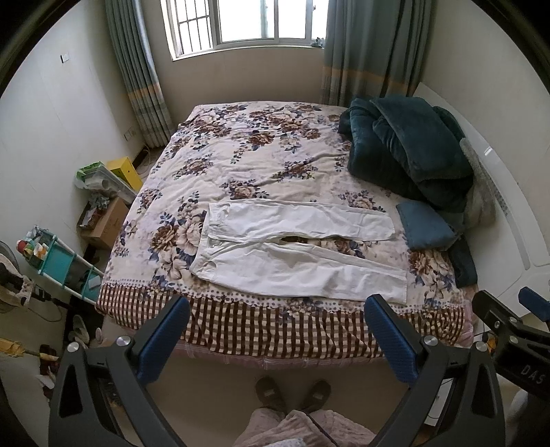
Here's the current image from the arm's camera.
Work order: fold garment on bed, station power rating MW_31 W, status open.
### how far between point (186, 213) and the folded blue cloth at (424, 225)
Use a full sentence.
A string stretched from point (186, 213) to the folded blue cloth at (424, 225) would measure 1.23 metres.

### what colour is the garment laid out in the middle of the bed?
White

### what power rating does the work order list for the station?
The work order lists a station power rating of MW_31 W.

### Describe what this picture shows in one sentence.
A wide-angle view looks down on a bed with a floral cover and a white garment spread out on it, with dark blue-green bedding piled to the right, a curtained window behind, and black robot arms or grippers at the lower edges.

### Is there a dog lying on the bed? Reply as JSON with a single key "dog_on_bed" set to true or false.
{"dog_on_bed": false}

